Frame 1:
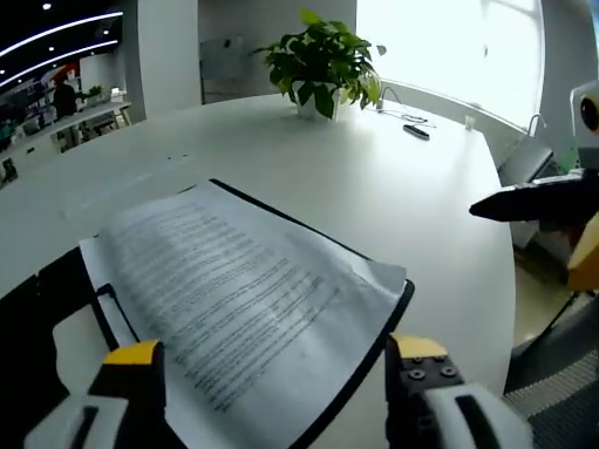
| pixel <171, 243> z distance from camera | 229 mm |
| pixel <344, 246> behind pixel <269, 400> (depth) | 139 mm |
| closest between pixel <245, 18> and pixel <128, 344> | pixel <128, 344> |
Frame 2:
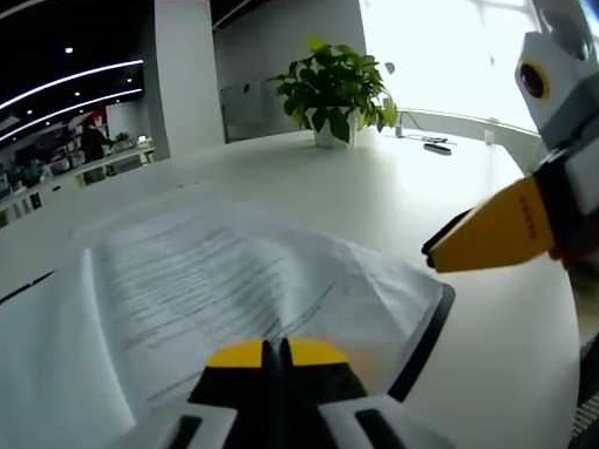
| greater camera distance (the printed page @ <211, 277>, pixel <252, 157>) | pixel <252, 157> |
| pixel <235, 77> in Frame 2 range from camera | 3188 mm |
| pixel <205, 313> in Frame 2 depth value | 137 mm |
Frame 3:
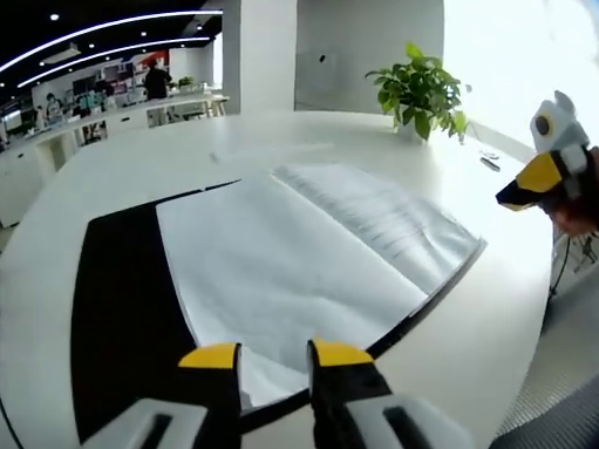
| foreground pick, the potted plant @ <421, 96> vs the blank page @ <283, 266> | the blank page |
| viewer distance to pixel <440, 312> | 193 mm |
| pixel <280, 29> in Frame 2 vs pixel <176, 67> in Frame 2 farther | pixel <280, 29> in Frame 2 |
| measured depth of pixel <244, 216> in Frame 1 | 280 mm |
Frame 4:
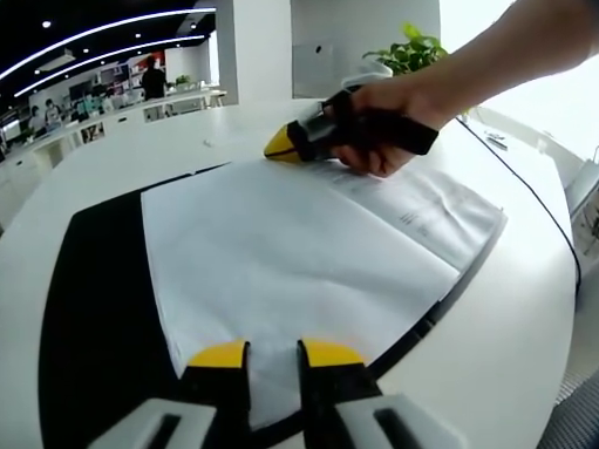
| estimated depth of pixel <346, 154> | 265 mm |
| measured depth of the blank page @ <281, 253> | 177 mm |
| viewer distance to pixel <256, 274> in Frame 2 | 173 mm |
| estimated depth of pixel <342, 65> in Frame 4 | 2631 mm |
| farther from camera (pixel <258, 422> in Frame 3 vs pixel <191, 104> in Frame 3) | pixel <191, 104> in Frame 3 |
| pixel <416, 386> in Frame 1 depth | 64 mm |
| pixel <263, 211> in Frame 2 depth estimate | 305 mm |
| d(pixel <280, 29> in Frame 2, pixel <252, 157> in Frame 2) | 2874 mm |
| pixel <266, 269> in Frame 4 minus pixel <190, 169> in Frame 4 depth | -163 mm |
